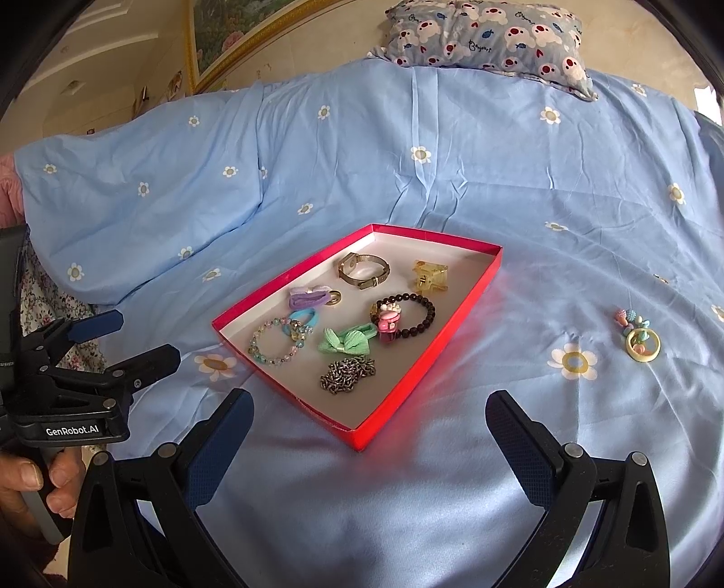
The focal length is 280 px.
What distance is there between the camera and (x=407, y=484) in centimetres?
12.7

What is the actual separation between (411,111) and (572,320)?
57.4 cm

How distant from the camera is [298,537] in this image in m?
0.110

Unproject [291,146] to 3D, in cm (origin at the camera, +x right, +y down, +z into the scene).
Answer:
(-23.4, -49.9, 71.9)

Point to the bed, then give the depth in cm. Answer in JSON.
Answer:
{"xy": [452, 172], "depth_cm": 52.4}

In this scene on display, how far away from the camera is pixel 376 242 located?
0.431m

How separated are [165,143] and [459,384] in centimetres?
101.9

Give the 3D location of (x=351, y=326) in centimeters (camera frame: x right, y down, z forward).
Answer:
(-1.6, 1.6, 27.5)

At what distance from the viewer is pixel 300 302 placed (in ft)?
1.001

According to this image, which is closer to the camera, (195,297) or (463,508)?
(463,508)

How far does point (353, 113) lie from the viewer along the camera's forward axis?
1.917 feet

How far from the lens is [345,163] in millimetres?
637

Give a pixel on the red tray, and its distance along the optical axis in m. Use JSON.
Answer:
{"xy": [470, 299], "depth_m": 0.249}

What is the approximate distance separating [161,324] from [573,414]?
1.820 ft

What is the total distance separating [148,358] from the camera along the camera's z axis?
119 mm

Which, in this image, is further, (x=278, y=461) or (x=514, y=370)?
(x=514, y=370)

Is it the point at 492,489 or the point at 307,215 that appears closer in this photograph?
the point at 492,489

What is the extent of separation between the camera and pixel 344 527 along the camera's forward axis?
0.369ft

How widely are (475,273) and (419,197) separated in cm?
31.2

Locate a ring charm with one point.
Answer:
[640, 339]
